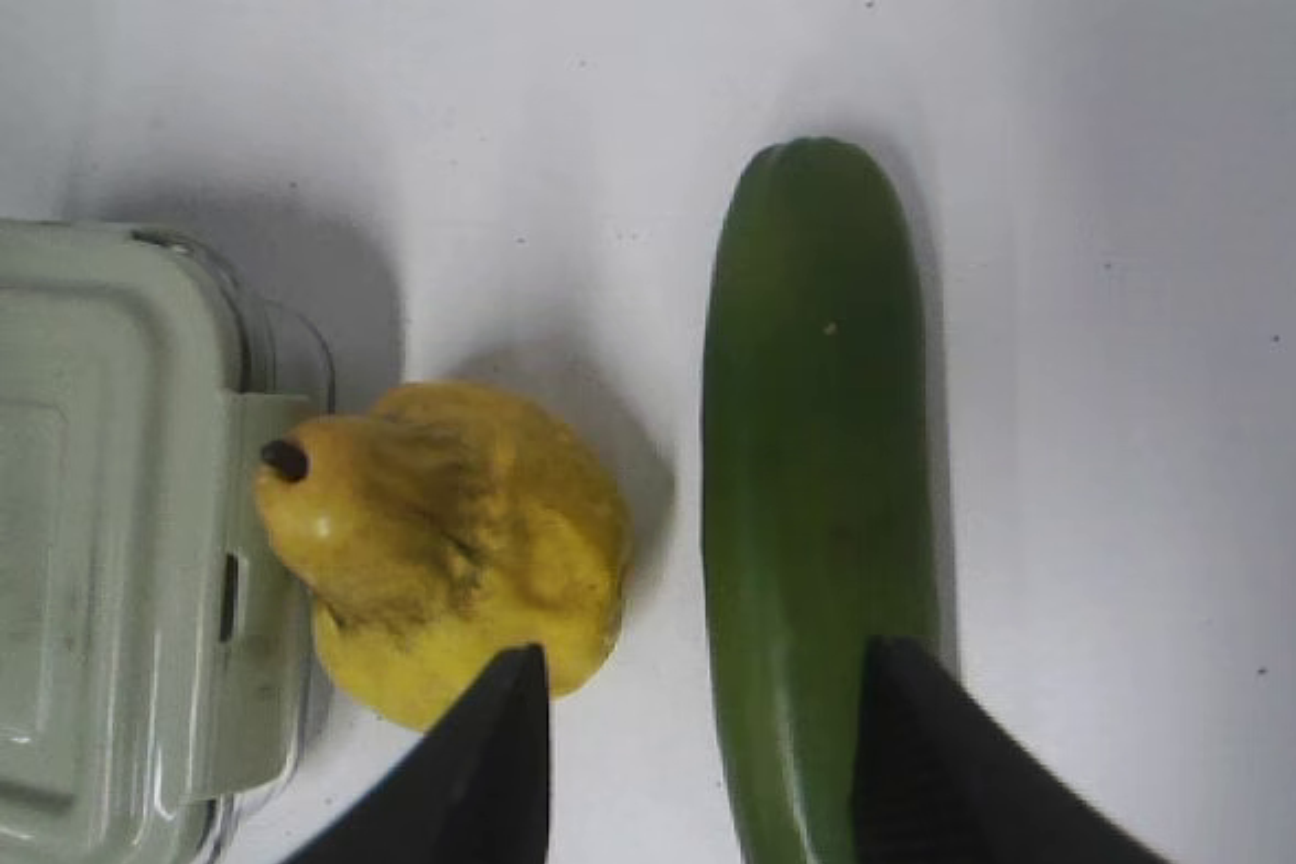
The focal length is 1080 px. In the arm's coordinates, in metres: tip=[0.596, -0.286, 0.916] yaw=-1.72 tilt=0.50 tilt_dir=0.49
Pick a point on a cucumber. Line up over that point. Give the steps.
Cucumber: at (812, 552)
Where the gripper would land: (828, 612)
Gap right in the image ~ -0.004 m
Gap up in the image ~ 0.012 m
Image right, in the arm's axes = (cos(yaw), sin(yaw)) = (cos(-1.72), sin(-1.72)) = (-0.149, -0.989)
Image up, in the arm's axes = (-sin(yaw), cos(yaw)) = (0.989, -0.149)
Move = gap right * image right + gap up * image up = -0.004 * (-0.149, -0.989) + 0.012 * (0.989, -0.149) = (0.012, 0.002) m
New position = tip + move = (0.596, -0.286) + (0.012, 0.002) = (0.608, -0.284) m
Length of the move = sqrt(0.012**2 + 0.002**2) = 0.012 m
Lined up before the move (within 0.02 m)? 0.012 < 0.02, so yes
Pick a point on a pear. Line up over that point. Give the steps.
Pear: at (450, 552)
Where the gripper would land: (828, 612)
Gap right in the image ~ -0.067 m
Gap up in the image ~ 0.012 m
Image right, in the arm's axes = (cos(yaw), sin(yaw)) = (cos(-1.72), sin(-1.72)) = (-0.149, -0.989)
Image up, in the arm's axes = (-sin(yaw), cos(yaw)) = (0.989, -0.149)
Move = gap right * image right + gap up * image up = -0.067 * (-0.149, -0.989) + 0.012 * (0.989, -0.149) = (0.022, 0.064) m
New position = tip + move = (0.596, -0.286) + (0.022, 0.064) = (0.618, -0.222) m
Length of the move = sqrt(0.022**2 + 0.064**2) = 0.068 m
Lined up before the move (within 0.02 m)? 0.068 >= 0.02, so no
